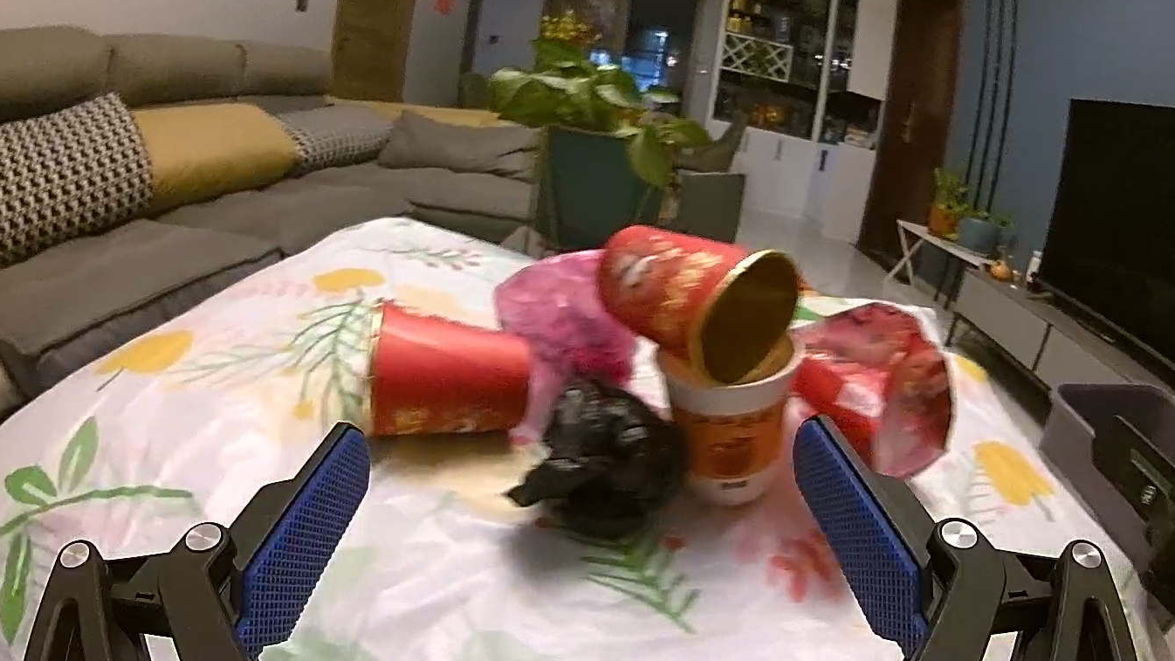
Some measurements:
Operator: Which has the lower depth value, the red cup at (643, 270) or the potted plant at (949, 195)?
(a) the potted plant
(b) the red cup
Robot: b
